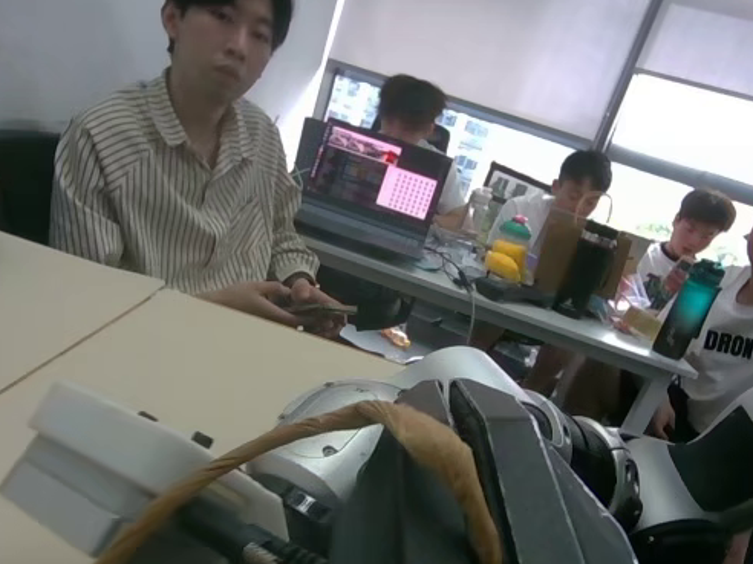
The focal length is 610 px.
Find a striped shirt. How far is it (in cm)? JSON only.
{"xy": [141, 207], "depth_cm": 96.0}
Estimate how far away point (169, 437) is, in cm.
12.1
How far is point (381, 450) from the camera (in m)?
0.074
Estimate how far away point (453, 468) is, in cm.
6.6
